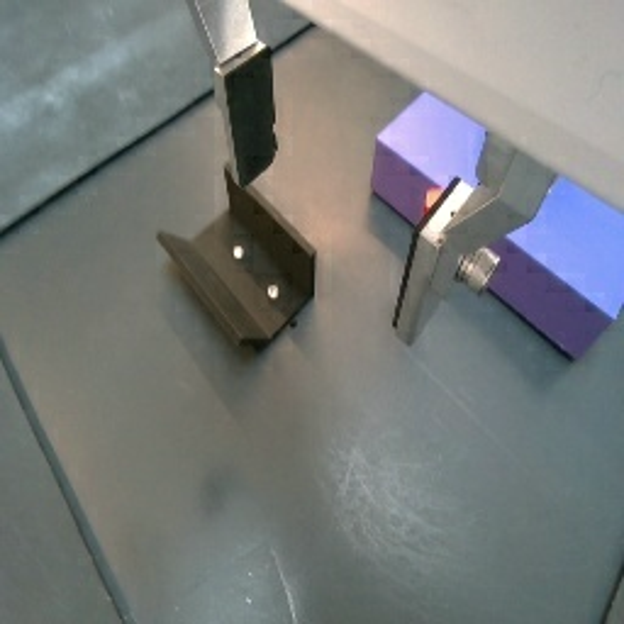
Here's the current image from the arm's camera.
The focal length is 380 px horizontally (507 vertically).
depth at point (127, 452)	29.5 cm.
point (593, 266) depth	30.2 cm.
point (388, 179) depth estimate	38.5 cm.
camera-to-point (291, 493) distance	28.2 cm.
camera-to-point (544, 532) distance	26.9 cm.
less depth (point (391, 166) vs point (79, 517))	Point (79, 517).
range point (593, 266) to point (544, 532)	16.1 cm.
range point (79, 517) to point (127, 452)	4.5 cm.
